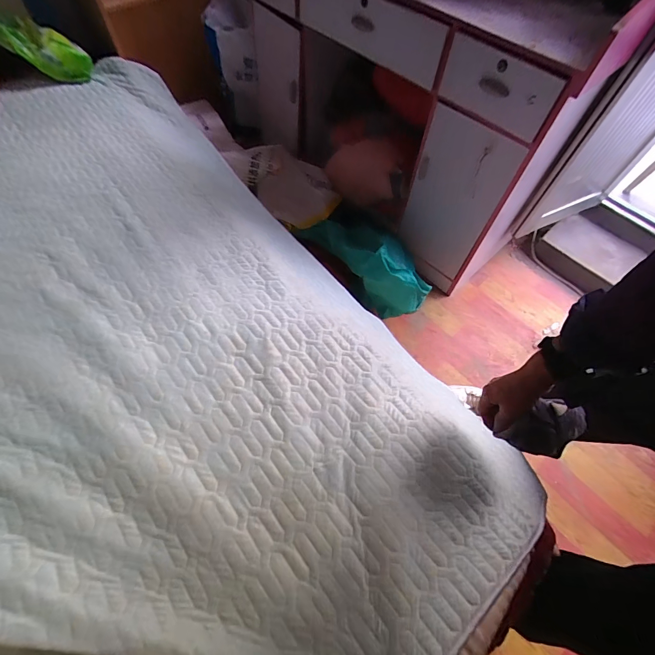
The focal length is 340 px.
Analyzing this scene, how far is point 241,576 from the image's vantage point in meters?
0.519

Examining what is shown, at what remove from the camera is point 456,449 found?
648 millimetres

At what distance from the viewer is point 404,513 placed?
575 mm

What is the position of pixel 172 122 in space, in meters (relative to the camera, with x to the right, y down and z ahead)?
(-0.548, -0.725, 1.203)

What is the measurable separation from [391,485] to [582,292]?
1283 millimetres

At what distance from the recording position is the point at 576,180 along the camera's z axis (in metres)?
1.125

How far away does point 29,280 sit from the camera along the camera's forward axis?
0.757 meters

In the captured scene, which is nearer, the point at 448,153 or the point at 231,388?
the point at 231,388

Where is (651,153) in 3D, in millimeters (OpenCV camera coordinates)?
(1255, -675, 1316)

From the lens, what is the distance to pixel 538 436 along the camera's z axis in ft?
1.731

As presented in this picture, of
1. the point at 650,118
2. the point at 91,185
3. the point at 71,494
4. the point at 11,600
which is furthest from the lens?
the point at 650,118

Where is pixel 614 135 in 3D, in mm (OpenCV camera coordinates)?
(855, -573, 1012)

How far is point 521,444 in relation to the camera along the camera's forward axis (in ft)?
1.798

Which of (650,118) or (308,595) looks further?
(650,118)

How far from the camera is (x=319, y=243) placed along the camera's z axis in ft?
3.699

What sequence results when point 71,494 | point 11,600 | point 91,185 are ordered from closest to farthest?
point 11,600
point 71,494
point 91,185

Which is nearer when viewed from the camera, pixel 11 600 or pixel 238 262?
pixel 11 600

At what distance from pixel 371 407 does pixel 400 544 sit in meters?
0.229

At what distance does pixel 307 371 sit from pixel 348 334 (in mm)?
129

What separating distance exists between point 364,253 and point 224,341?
21.29 inches

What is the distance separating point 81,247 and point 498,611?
110.5cm

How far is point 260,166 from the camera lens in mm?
1269

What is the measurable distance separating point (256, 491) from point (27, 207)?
926 millimetres
